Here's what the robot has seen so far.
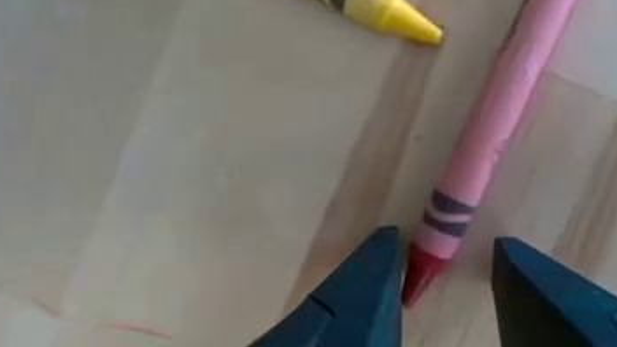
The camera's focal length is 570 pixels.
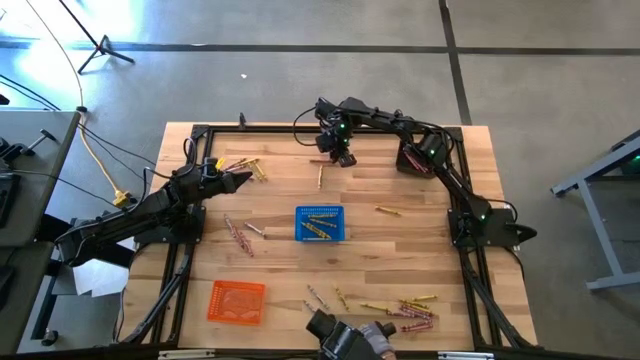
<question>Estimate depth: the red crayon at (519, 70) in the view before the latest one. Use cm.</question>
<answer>10.1</answer>
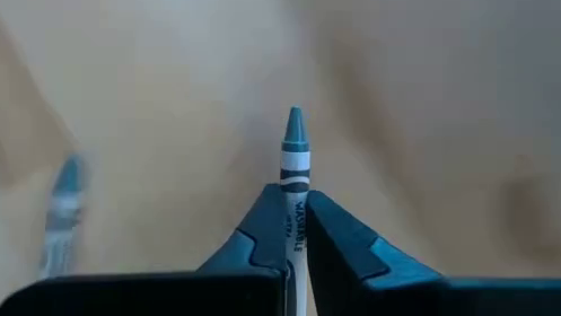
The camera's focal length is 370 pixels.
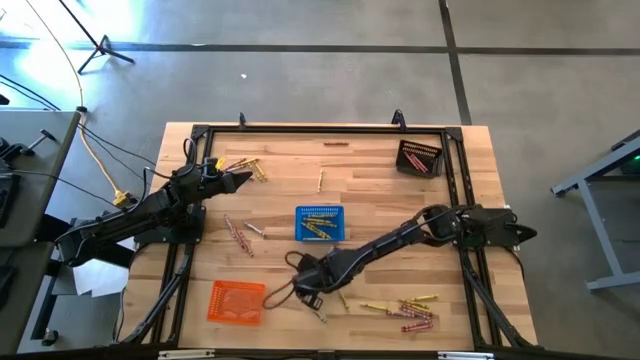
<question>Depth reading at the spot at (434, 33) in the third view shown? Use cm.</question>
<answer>11.2</answer>
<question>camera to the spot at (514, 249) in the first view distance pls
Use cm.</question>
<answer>9.3</answer>
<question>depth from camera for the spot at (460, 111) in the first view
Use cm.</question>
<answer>10.7</answer>
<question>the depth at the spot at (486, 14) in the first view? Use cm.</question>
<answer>10.4</answer>
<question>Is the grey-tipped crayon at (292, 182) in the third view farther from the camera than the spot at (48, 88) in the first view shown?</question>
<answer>No.</answer>
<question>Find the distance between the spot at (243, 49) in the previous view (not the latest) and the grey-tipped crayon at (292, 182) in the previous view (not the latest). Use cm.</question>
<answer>4.5</answer>
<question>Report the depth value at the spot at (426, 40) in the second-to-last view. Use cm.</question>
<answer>11.2</answer>
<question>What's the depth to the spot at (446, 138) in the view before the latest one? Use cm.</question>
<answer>11.7</answer>
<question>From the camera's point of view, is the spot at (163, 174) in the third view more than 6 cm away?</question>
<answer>Yes.</answer>
